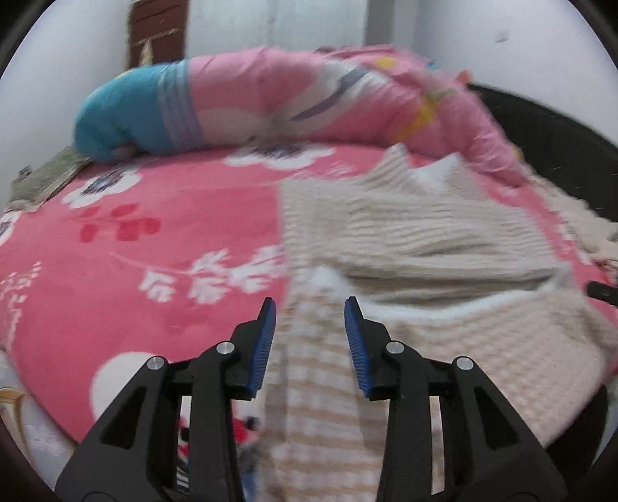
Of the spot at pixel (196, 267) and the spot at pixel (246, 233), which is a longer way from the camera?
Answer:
The spot at pixel (246, 233).
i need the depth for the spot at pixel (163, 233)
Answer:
257 millimetres.
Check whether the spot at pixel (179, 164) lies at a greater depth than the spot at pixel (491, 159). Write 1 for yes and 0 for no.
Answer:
0
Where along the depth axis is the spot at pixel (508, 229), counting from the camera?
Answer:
273 millimetres.
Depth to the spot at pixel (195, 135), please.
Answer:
479 millimetres.
